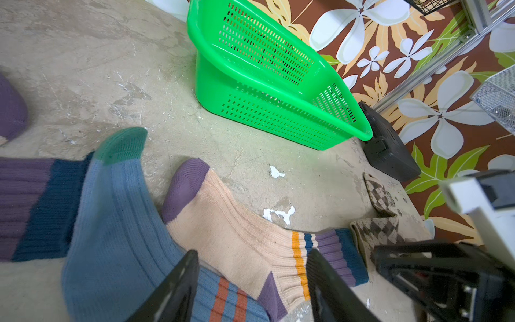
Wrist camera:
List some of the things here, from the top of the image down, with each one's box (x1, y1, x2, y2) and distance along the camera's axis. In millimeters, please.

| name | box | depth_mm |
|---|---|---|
| green plastic basket | [187, 0, 372, 150] | 445 |
| black plastic box | [359, 102, 421, 182] | 502 |
| blue sock | [62, 128, 268, 322] | 141 |
| beige striped sock | [163, 159, 368, 321] | 207 |

